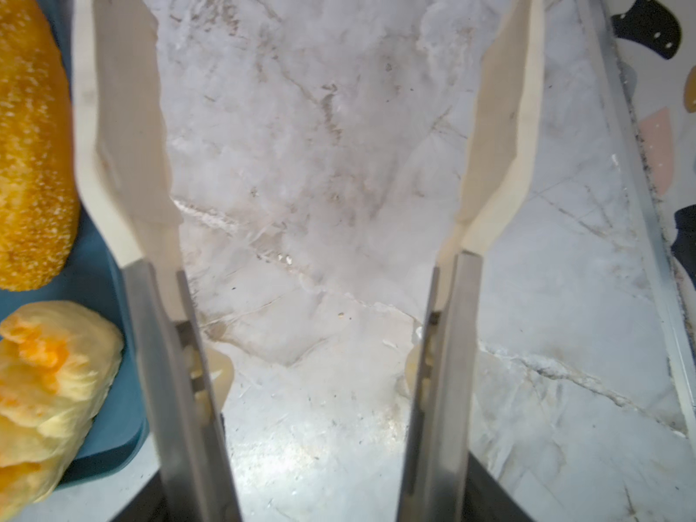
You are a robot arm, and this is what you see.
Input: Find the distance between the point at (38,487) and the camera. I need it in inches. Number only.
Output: 5.6
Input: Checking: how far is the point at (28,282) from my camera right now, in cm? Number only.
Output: 15.0
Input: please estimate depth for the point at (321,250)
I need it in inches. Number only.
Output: 7.3
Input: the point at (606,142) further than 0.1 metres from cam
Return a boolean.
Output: True
